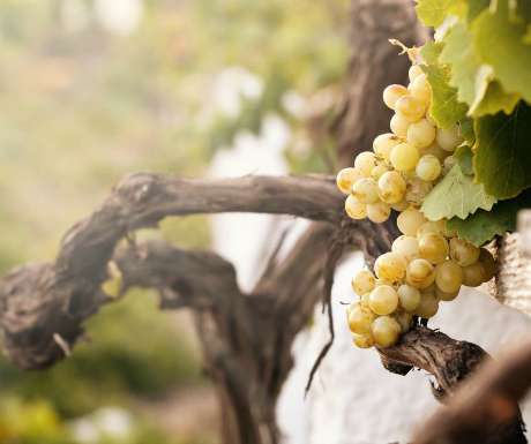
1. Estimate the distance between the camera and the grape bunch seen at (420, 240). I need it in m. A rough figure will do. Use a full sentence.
The distance between the lens and the grape bunch seen at (420, 240) is 0.72 m.
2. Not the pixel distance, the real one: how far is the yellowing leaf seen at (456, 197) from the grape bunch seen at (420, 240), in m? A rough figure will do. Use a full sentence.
A straight line from the yellowing leaf seen at (456, 197) to the grape bunch seen at (420, 240) would be 0.04 m long.
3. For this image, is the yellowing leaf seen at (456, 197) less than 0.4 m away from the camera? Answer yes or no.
no
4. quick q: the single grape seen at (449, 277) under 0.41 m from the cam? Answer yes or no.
no
